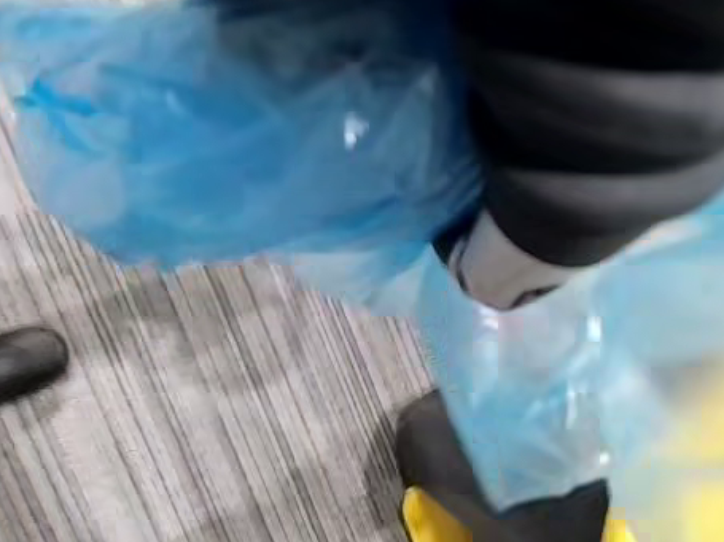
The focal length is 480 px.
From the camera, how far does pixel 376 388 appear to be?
0.640 meters

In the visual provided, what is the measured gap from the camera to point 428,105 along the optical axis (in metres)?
0.076

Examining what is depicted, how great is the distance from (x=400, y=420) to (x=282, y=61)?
1.975 feet

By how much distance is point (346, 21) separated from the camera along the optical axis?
74mm

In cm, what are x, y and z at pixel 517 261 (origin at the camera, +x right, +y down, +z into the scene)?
(2.7, -0.2, 8.1)

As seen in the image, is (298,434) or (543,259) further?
(298,434)

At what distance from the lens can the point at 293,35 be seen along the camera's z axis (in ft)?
0.251

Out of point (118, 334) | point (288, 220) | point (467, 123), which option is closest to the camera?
point (467, 123)

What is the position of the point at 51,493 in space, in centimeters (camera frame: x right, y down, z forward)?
(-31.7, 22.8, 53.7)

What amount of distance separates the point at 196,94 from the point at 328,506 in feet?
2.040

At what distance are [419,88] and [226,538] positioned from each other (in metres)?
0.630

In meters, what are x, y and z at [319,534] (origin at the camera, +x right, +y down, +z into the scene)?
(-0.051, 0.325, 0.613)

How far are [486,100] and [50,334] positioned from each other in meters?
0.580

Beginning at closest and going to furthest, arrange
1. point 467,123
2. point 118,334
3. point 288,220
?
point 467,123
point 288,220
point 118,334

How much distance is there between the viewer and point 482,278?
9.4 cm

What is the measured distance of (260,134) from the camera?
0.281 ft

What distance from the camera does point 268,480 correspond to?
59.7 cm

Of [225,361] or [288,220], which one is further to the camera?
[225,361]

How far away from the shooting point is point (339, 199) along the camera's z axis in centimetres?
8.9

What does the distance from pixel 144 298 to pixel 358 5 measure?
0.550m

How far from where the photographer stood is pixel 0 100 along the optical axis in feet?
1.742

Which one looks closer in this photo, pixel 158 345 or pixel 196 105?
pixel 196 105
